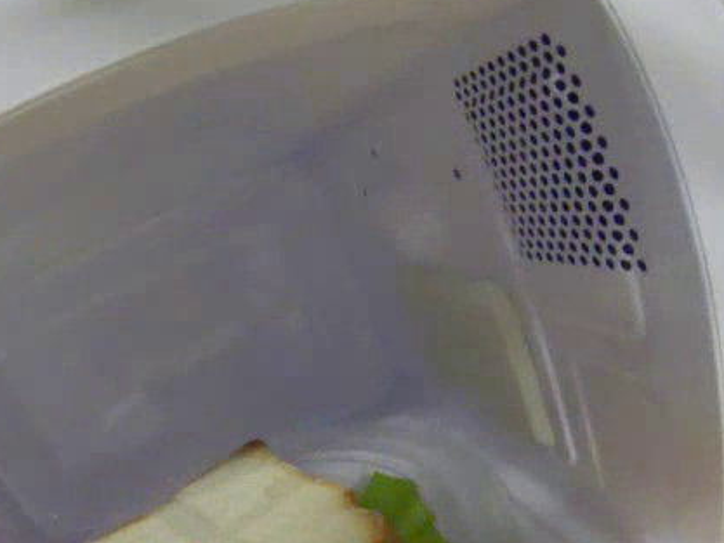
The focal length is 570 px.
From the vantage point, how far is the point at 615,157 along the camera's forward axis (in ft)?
0.315

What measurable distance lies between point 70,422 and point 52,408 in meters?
0.014

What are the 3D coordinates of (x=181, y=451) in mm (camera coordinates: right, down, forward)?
(-104, 117, 294)

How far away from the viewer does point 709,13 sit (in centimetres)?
8.1

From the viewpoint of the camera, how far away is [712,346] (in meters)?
0.090

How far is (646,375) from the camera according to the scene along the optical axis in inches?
4.40

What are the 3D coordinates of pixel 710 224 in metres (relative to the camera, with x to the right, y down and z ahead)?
(0.062, -0.012, 0.085)

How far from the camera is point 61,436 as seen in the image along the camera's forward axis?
0.873 ft

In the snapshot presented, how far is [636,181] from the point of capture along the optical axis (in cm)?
9.4

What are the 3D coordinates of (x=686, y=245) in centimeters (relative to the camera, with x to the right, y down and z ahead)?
(5.8, -0.7, 8.8)

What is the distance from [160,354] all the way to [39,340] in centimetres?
6.8

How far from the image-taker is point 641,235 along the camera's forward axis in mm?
99

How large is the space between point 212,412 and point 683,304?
26.4cm

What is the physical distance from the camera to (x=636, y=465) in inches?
4.94

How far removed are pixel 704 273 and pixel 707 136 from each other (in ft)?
0.092

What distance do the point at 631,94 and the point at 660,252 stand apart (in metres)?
0.034

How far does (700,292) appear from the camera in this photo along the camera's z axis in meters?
0.089
